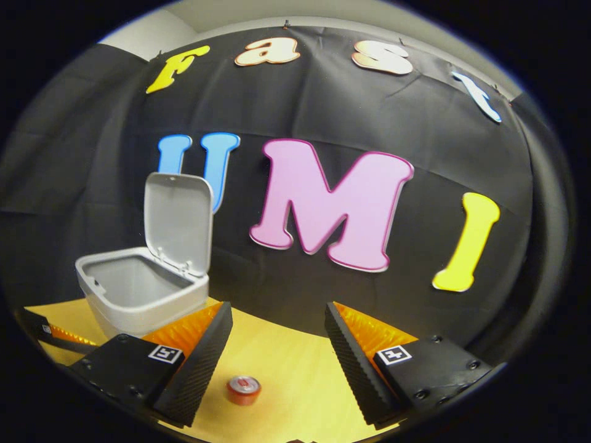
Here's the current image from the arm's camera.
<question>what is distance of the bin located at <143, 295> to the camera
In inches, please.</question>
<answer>around 13.1 in</answer>
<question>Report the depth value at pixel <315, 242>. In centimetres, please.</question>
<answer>around 45.1 cm</answer>
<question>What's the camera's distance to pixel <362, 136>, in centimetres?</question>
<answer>around 39.9 cm</answer>
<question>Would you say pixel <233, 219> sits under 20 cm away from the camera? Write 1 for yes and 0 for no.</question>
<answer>0</answer>
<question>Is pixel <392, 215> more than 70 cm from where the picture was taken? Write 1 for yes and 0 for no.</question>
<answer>0</answer>
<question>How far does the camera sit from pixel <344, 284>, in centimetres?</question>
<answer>around 45.7 cm</answer>
